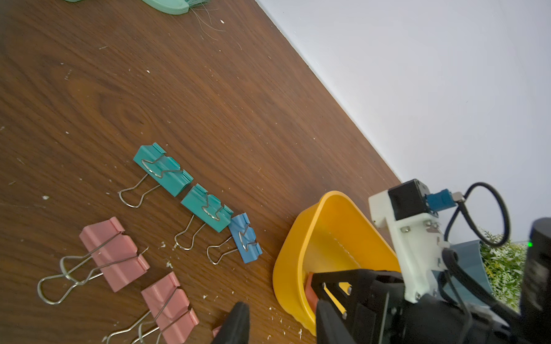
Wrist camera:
Q: Given the point at (111, 20) and the point at (185, 53), return the one farther from the camera.
A: the point at (185, 53)
Q: Given the point at (141, 85) and the point at (412, 252), return the one farther from the camera.
A: the point at (141, 85)
Q: Given the point at (270, 304) and the point at (456, 11), return the one farther from the camera.
A: the point at (456, 11)
Q: What's the z-distance of the point at (321, 171) from the camera?
A: 391 mm
